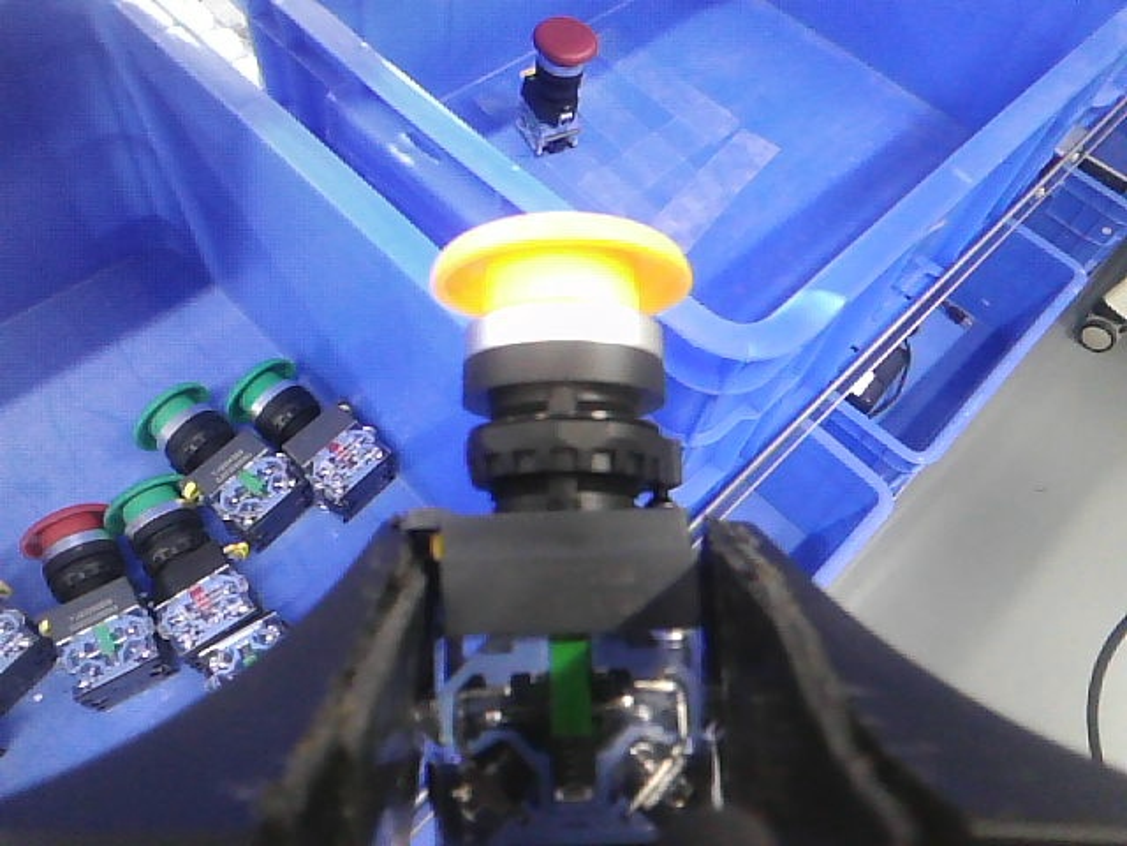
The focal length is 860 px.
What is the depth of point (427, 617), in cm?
10.2
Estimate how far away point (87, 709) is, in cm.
35.0
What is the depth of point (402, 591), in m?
0.10
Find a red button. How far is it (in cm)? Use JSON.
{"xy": [566, 39], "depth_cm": 50.7}
